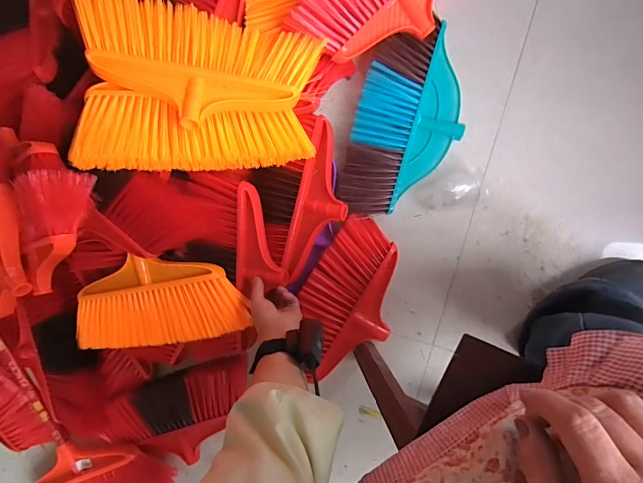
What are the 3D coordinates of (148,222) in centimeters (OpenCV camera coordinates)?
(-28.8, -3.0, 62.1)

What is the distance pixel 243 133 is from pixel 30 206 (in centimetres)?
33.2

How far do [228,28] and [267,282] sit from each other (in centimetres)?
41.7

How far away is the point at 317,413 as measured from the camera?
0.36m

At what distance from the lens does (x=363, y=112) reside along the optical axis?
2.339 feet

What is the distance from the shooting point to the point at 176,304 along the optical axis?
0.67m

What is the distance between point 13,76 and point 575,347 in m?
1.03

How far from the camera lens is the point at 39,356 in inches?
30.34

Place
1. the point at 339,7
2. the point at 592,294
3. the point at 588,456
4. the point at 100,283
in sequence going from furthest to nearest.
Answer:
1. the point at 100,283
2. the point at 339,7
3. the point at 592,294
4. the point at 588,456

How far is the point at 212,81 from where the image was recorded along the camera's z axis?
59.7cm

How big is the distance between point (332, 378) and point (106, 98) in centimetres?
63.9

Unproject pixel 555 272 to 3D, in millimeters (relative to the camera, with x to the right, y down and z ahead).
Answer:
(432, 58, 722)

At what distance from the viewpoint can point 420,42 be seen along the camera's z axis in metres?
0.70

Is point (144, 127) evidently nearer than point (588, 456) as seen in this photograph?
No

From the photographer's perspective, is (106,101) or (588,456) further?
(106,101)

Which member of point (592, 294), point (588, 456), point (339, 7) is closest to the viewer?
point (588, 456)

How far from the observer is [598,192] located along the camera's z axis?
0.75 m

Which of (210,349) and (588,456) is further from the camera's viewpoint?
(210,349)

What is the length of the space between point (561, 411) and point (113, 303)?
2.394 feet

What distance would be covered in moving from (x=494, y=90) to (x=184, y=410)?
35.47 inches

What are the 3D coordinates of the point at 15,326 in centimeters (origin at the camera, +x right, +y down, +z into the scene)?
(-64.5, 18.1, 76.9)

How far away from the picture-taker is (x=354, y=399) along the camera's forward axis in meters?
0.77

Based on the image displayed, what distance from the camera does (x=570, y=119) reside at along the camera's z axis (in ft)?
2.42
